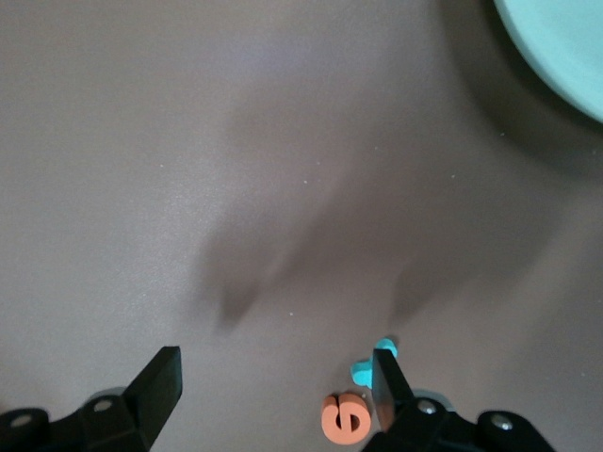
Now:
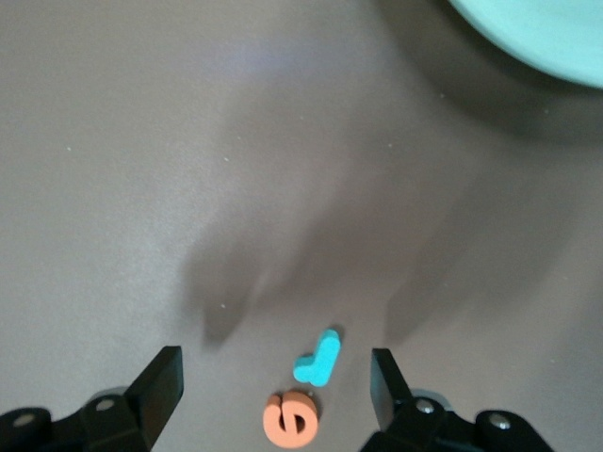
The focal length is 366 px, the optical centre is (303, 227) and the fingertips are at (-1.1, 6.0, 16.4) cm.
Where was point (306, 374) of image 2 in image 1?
[365, 378]
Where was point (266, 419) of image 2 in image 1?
[324, 418]
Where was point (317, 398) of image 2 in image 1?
[368, 400]
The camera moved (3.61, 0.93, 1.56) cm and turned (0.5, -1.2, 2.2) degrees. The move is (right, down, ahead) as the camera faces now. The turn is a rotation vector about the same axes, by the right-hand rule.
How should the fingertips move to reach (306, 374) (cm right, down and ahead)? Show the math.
Same point in image 1: (365, 378)
Lens distortion: small
With the camera's turn undone = (365, 378) rotated by (-0.5, 1.2, -2.2) degrees = (379, 380)
Parallax in x = 379 − 306 = 73 px
Pixels from centre = 379 − 303 = 76 px
Depth = (focal length × move right − pixels from centre × move ahead) ÷ parallax = (366 × 3.61 − 76 × 1.56) ÷ 73 = (1321.26 − 118.56) ÷ 73 = 1202.7 ÷ 73 = 16.5 cm
Right of the camera = (x − centre x) × depth ÷ focal length = (306 − 303) × 16.5 ÷ 366 = 0.1 cm
Down from the camera = (y − centre y) × depth ÷ focal length = (374 − 227) × 16.5 ÷ 366 = 6.6 cm
From the fingertips = (right, down, depth) − fingertips = (0.1, 6.6, 16.5) − (-1.1, 6.0, 16.4) = (1.2, 0.6, 0.1) cm
Would the fingertips close on that exact spot? yes
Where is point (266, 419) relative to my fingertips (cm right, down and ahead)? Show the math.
Same point in image 1: (324, 418)
Lens distortion: small
With the camera's turn undone = (324, 418) rotated by (-0.5, 1.2, -2.2) degrees = (339, 421)
Parallax in x = 339 − 266 = 73 px
Pixels from centre = 339 − 303 = 36 px
Depth = (focal length × move right − pixels from centre × move ahead) ÷ parallax = (366 × 3.61 − 36 × 1.56) ÷ 73 = (1321.26 − 56.16) ÷ 73 = 1265.1 ÷ 73 = 17.3 cm
Right of the camera = (x − centre x) × depth ÷ focal length = (266 − 303) × 17.3 ÷ 366 = -1.7 cm
Down from the camera = (y − centre y) × depth ÷ focal length = (419 − 227) × 17.3 ÷ 366 = 9.1 cm
From the fingertips = (right, down, depth) − fingertips = (-1.7, 9.1, 17.3) − (-1.1, 6.0, 16.4) = (-0.6, 3.1, 0.9) cm
Would the fingertips close on that exact spot? no
